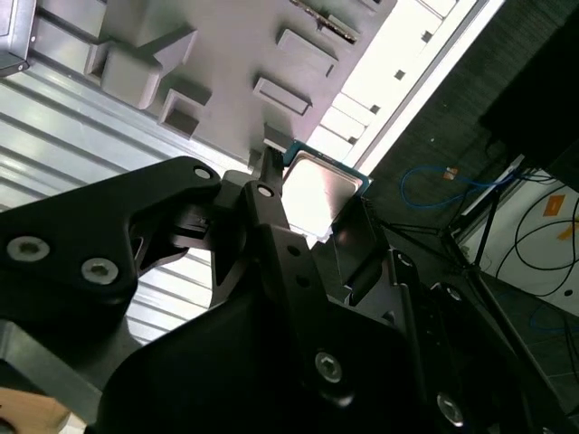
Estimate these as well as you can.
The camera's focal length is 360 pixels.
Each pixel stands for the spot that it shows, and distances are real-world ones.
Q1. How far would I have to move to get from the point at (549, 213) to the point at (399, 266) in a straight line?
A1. around 1512mm

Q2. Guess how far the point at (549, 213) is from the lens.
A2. around 1307mm

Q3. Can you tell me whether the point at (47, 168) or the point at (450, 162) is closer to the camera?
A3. the point at (47, 168)

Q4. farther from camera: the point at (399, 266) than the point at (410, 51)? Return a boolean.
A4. false

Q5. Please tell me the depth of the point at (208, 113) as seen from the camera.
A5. around 362mm

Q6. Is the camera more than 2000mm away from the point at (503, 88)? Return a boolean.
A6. false

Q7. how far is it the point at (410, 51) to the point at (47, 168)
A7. around 408mm

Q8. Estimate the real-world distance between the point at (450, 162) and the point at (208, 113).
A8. around 1217mm

